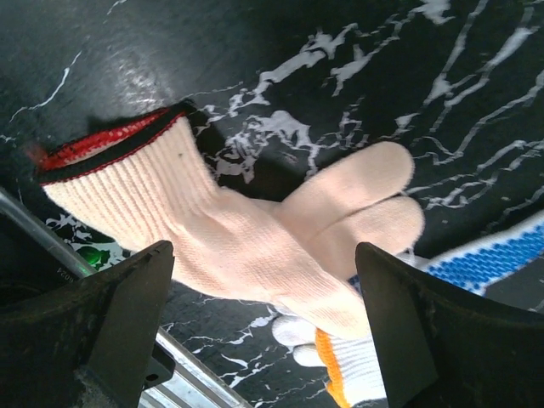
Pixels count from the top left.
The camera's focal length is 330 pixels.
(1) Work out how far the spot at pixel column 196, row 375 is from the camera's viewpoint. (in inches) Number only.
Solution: 10.2
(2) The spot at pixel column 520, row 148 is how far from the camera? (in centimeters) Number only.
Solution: 16.4
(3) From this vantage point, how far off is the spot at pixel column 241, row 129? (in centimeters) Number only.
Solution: 16.5
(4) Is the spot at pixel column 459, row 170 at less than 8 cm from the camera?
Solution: no
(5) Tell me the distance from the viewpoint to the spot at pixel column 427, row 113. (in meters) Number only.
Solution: 0.157
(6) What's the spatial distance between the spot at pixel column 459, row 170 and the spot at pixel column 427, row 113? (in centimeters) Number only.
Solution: 3.7
